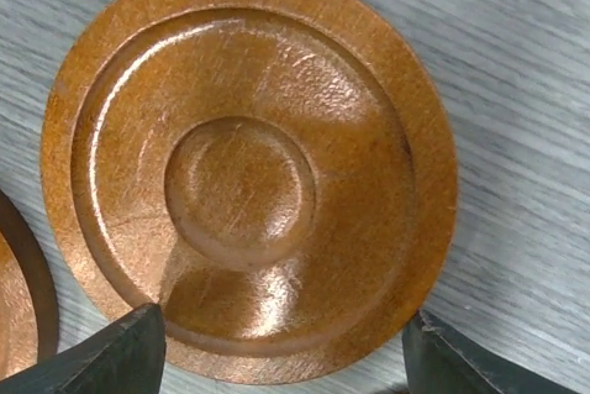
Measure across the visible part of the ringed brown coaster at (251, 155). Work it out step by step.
Physical size ≈ 10.8 cm
Opposite edges: (75, 43), (425, 297)
Apparent size = sqrt((425 - 75)^2 + (297 - 43)^2) = 432 px
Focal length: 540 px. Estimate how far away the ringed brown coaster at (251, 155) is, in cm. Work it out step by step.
Distance = focal length * physical size / apparent size = 540 * 10.8 / 432 = 13.5 cm
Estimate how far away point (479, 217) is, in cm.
13.9
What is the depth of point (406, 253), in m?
0.135
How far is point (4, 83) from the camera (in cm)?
14.9
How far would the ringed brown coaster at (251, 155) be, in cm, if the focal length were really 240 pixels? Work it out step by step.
Distance = focal length * physical size / apparent size = 240 * 10.8 / 432 = 6.0 cm
